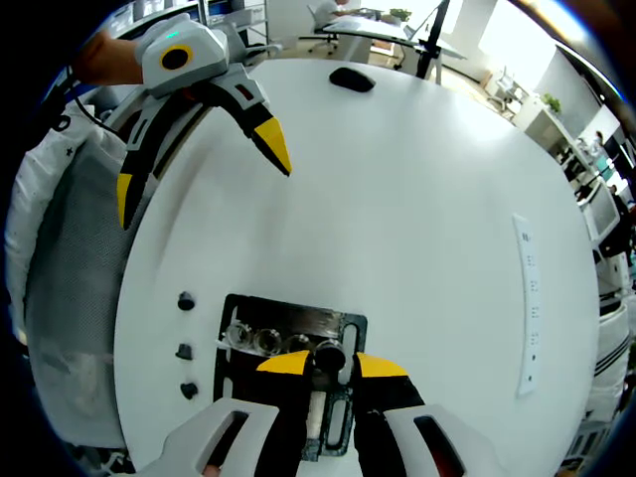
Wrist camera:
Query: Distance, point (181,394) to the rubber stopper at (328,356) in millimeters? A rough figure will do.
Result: 184 millimetres
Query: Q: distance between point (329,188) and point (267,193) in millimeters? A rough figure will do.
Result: 72 millimetres
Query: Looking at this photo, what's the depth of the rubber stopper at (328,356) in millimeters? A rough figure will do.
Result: 121 millimetres
